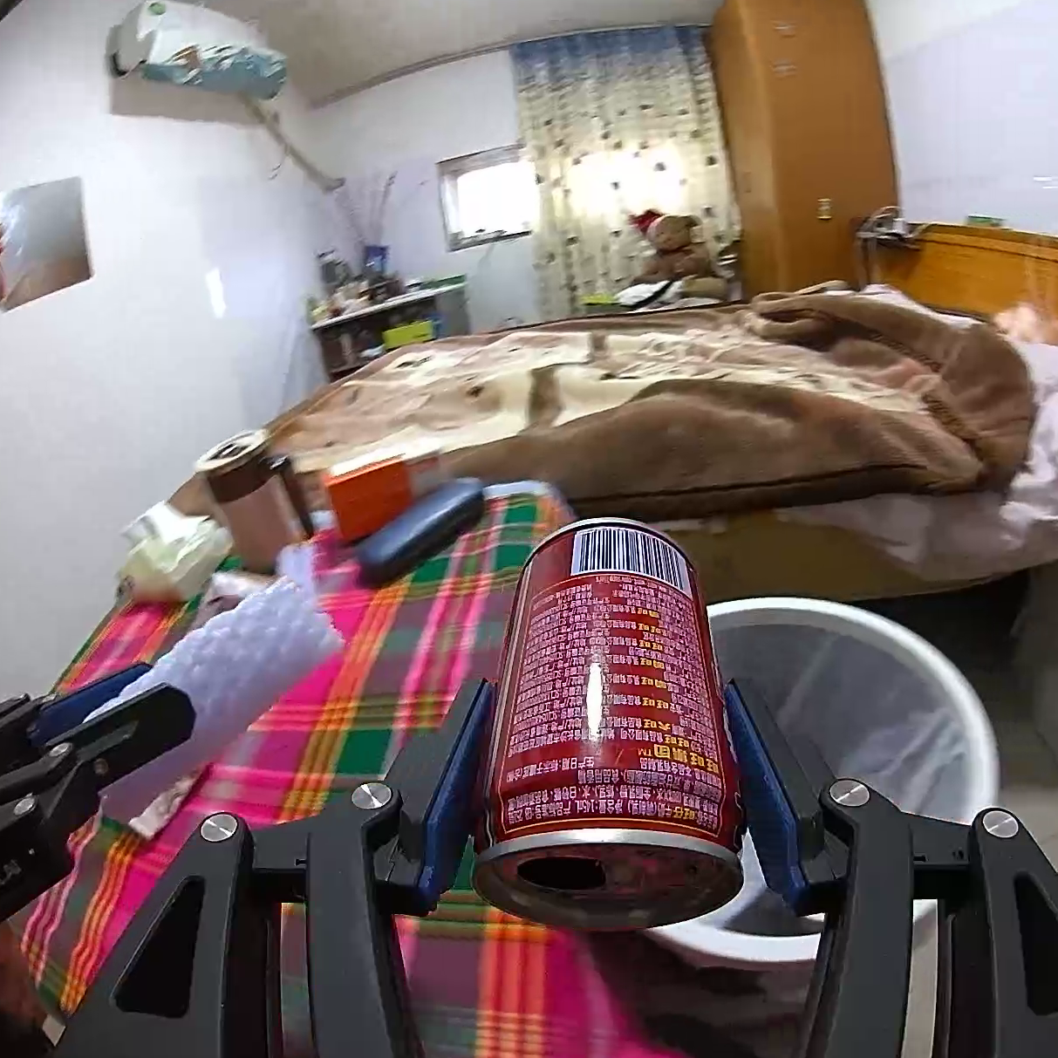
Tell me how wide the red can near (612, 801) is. 4.2 cm
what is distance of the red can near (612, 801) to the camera 7.4 cm
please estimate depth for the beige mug 45.3 cm
